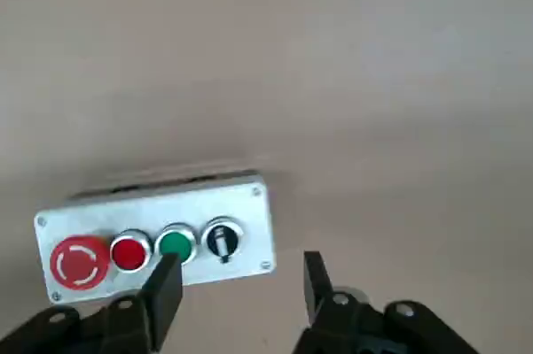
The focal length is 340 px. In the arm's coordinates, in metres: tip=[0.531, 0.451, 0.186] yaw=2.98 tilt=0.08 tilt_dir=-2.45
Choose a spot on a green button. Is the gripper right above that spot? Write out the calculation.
Green button: pixel (175, 242)
Going straight down, the gripper lands at: (245, 208)
Gap right in the image ≈ -0.051 m
Gap up in the image ≈ -0.022 m
Image right, in the arm's axes = (cos(yaw), sin(yaw)) = (cos(2.98), sin(2.98)) = (-0.987, 0.161)
Image up, in the arm's axes = (-sin(yaw), cos(yaw)) = (-0.161, -0.987)
Move = gap right × image right + gap up × image up = -0.051 × (-0.987, 0.161) + (-0.022) × (-0.161, -0.987) = (0.054, 0.014) m
Target = tip + move = (0.531, 0.451) + (0.054, 0.014) = (0.585, 0.465) m
Length of the move = √(0.054² + 0.014²) = 0.056 m
Lined up (within 0.02 m)? 0.056 ≥ 0.02, so no
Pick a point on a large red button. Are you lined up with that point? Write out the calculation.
Large red button: pixel (80, 257)
Going straight down, the gripper lands at: (245, 208)
Gap right in the image ≈ -0.113 m
Gap up in the image ≈ -0.027 m
Image right, in the arm's axes = (cos(yaw), sin(yaw)) = (cos(2.98), sin(2.98)) = (-0.987, 0.161)
Image up, in the arm's axes = (-sin(yaw), cos(yaw)) = (-0.161, -0.987)
Move = gap right × image right + gap up × image up = -0.113 × (-0.987, 0.161) + (-0.027) × (-0.161, -0.987) = (0.116, 0.008) m
Target = tip + move = (0.531, 0.451) + (0.116, 0.008) = (0.647, 0.459) m
Length of the move = √(0.116² + 0.008²) = 0.116 m
Lined up (within 0.02 m)? 0.116 ≥ 0.02, so no
